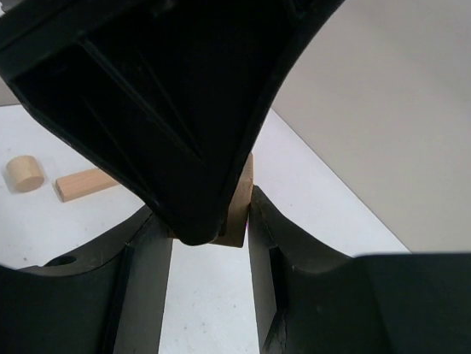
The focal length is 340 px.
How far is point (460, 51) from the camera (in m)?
0.421
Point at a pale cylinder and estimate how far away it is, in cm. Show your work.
Pixel: (23, 174)
Opposite edges: (18, 157), (32, 189)
Size in pixels = sqrt((32 - 18)^2 + (189 - 157)^2) = 35 px
Actual size: about 3.8 cm
Distance = focal length * actual size / size in pixels = 340 * 3.8 / 35 = 36.9 cm
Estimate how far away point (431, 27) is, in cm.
43.3
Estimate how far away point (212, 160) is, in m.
0.094
